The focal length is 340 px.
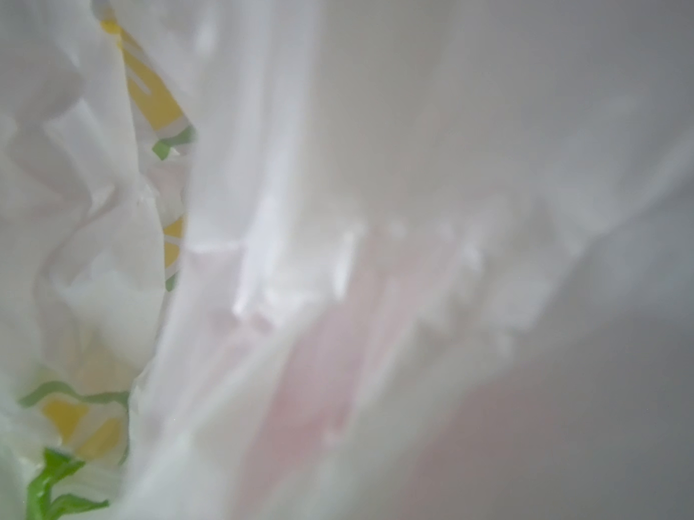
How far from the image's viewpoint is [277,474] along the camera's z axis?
0.521 feet

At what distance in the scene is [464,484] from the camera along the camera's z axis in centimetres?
14.8

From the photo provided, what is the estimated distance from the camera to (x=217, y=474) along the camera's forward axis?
16.7 centimetres

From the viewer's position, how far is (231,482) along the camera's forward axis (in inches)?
6.49

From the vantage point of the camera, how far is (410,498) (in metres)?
0.150

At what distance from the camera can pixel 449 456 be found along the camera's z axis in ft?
0.505

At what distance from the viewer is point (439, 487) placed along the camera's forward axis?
0.235 ft

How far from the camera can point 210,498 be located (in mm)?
165
